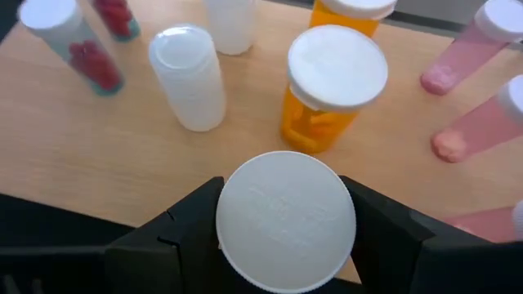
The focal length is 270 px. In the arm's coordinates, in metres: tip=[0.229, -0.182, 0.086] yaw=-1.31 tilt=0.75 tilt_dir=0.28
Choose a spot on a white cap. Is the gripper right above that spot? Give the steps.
White cap: at (285, 220)
Going straight down, the gripper lands at: (286, 191)
Offset right in the image ≈ -0.002 m
Offset up in the image ≈ -0.015 m
Image right, in the arm's axes = (cos(yaw), sin(yaw)) = (cos(-1.31), sin(-1.31)) = (0.258, -0.966)
Image up, in the arm's axes = (-sin(yaw), cos(yaw)) = (0.966, 0.258)
Move = offset right × image right + offset up × image up = -0.002 × (0.258, -0.966) + (-0.015) × (0.966, 0.258) = (-0.015, -0.002) m
Target = tip + move = (0.229, -0.182) + (-0.015, -0.002) = (0.214, -0.184) m
Distance to move = √((-0.015)² + (-0.002)²) = 0.015 m
Lined up (within 0.02 m)? 0.015 < 0.02, so yes
